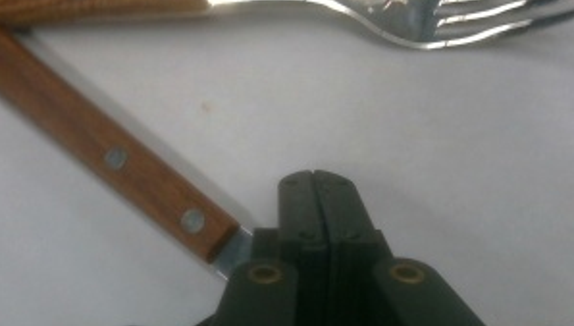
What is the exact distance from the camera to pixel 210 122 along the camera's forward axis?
0.122 metres

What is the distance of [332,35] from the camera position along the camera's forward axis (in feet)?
0.410

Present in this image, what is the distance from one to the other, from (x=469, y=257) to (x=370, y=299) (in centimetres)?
5.2

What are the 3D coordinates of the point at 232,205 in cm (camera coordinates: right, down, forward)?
(-1.5, 1.2, 11.7)

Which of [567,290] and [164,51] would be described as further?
[164,51]

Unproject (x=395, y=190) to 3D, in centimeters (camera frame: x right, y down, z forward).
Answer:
(2.9, 0.7, 11.4)

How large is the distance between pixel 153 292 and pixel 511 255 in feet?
0.314

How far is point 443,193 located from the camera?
11.3 cm

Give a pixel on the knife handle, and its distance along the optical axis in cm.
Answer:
(99,159), 11.2 cm

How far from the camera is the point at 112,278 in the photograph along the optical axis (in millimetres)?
115

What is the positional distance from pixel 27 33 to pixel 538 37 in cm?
15.4

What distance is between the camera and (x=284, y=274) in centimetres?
6.9

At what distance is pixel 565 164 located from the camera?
11.2 cm

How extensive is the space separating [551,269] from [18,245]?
0.480 ft

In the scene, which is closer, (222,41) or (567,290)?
(567,290)

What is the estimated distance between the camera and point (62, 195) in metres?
0.121

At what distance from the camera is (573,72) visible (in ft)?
0.384
